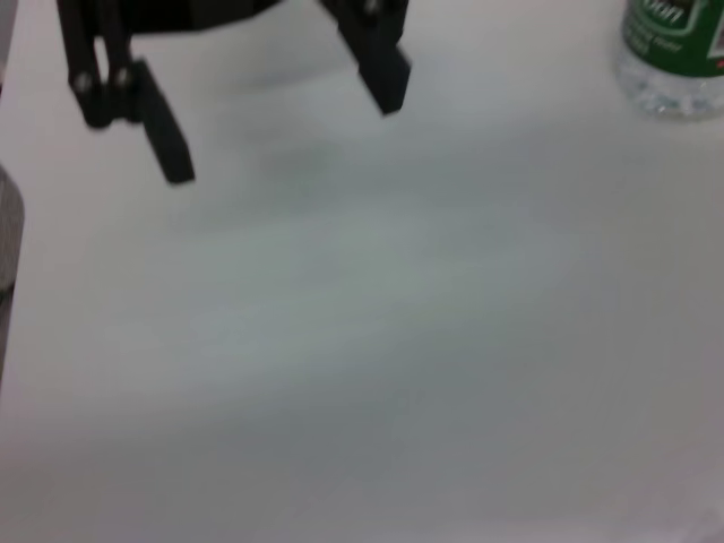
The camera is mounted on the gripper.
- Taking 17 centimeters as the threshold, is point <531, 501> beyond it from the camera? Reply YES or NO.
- YES
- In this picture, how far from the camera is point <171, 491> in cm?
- 25.7 centimeters
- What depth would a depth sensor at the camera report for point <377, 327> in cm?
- 27.9 centimeters
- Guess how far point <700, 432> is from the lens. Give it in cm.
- 24.2 centimeters
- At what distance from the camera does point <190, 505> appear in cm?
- 25.4 centimeters
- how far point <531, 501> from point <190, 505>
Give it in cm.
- 12.3 centimeters
